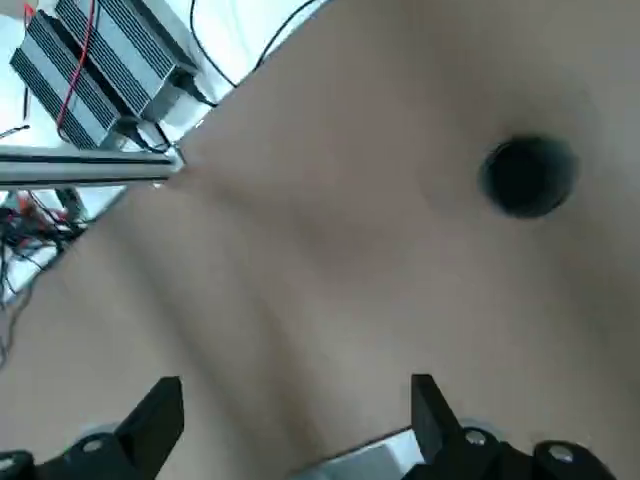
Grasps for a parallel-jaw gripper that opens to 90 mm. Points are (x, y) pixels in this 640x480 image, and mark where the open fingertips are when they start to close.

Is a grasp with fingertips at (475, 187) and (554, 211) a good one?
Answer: Yes

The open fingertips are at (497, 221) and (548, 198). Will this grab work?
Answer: No

